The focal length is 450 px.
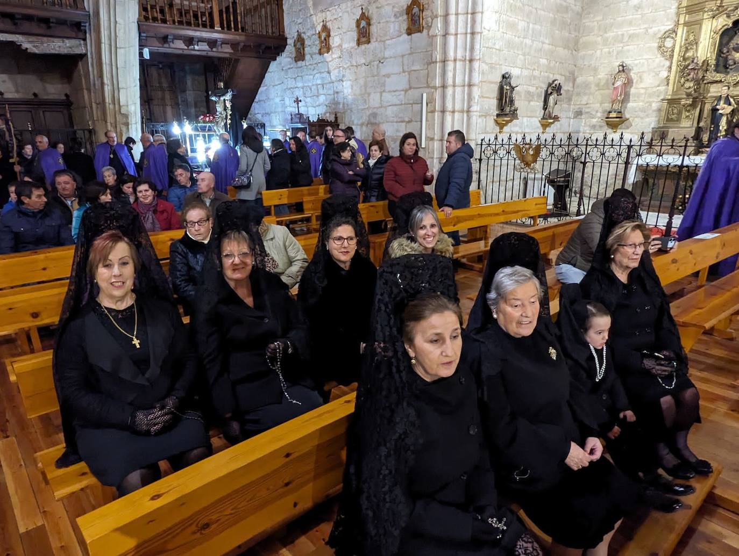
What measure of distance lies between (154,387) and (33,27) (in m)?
11.1

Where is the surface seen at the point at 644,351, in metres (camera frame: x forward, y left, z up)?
(2.58, -1.56, -0.42)

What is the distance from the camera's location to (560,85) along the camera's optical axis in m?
10.5

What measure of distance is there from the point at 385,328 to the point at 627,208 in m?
1.90

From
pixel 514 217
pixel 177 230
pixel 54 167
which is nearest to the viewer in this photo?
pixel 177 230

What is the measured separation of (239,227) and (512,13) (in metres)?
8.90

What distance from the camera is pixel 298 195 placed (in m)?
7.05

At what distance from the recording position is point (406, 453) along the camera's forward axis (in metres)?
1.48

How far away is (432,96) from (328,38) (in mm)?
4050

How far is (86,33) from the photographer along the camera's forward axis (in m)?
9.85

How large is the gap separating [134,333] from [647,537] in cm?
244

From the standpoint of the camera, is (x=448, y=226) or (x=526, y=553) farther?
(x=448, y=226)

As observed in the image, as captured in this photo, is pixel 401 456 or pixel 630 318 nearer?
pixel 401 456

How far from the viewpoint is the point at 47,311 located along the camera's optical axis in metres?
3.03

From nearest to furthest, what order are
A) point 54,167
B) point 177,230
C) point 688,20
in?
point 177,230 → point 54,167 → point 688,20

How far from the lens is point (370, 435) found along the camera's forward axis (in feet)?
4.94

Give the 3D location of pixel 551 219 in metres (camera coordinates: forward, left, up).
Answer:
(9.52, -3.82, 1.22)

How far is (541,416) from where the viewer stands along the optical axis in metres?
1.88

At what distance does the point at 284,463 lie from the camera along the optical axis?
1711 millimetres

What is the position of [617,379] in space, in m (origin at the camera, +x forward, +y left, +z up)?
(2.36, -1.29, -0.53)

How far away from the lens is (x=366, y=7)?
9.99 metres

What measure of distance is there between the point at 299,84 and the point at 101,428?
40.5 feet

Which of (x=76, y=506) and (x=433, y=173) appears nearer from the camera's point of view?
(x=76, y=506)
